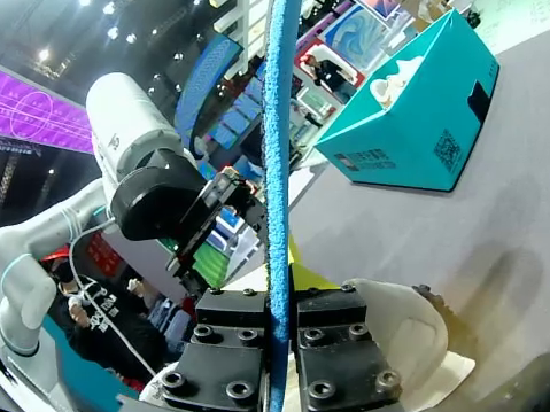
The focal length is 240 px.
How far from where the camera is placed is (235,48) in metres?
6.52

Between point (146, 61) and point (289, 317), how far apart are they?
7631 millimetres

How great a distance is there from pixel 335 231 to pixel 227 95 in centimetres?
783.4

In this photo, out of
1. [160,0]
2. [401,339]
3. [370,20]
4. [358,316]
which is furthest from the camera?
[370,20]

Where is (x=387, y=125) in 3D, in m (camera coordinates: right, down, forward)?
(0.134, -0.093, 0.256)

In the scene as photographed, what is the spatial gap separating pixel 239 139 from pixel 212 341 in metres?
7.87

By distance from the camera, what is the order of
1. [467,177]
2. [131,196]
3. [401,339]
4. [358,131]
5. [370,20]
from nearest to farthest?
[401,339]
[131,196]
[467,177]
[358,131]
[370,20]

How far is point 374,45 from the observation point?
603.8 cm

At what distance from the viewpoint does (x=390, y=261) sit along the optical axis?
0.29 metres

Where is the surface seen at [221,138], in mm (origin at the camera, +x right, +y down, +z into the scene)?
(-1765, -2172, 7553)

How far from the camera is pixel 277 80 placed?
0.07 metres

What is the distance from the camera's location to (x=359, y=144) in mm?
362

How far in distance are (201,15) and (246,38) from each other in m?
1.92

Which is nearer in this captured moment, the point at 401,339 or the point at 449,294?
the point at 401,339

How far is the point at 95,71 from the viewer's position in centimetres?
421.3

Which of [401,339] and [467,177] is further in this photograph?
[467,177]

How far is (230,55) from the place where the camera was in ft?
21.59

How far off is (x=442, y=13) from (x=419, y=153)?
13.229 feet

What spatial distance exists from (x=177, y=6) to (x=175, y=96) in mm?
3022

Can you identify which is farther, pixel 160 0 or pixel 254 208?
pixel 160 0

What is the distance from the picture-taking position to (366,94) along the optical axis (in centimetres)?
58.5

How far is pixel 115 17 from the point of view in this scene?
134.78 inches

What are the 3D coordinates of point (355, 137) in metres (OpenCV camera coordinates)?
(0.126, -0.106, 0.356)
